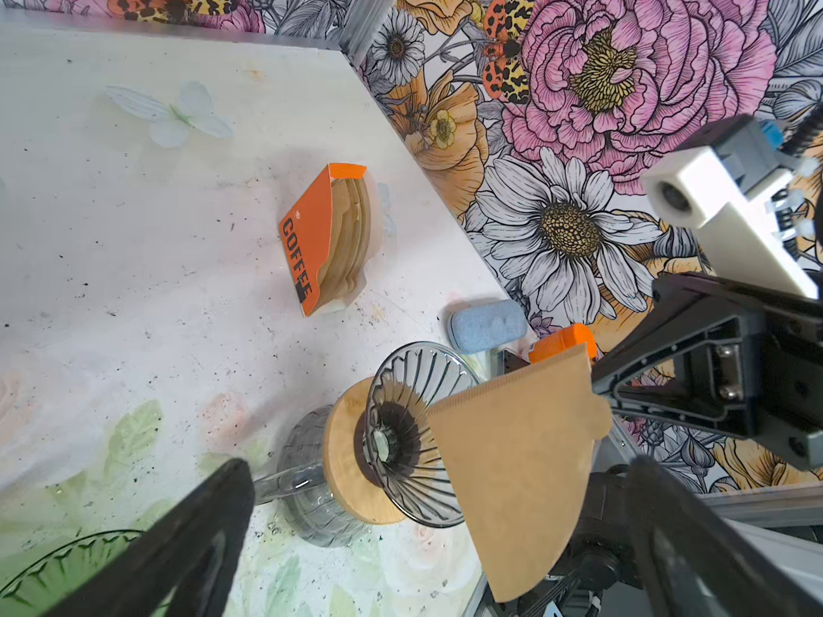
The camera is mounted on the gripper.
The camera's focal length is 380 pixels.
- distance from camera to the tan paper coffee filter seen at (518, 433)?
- approximately 7.5 inches
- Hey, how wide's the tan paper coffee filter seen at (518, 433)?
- approximately 2.7 inches
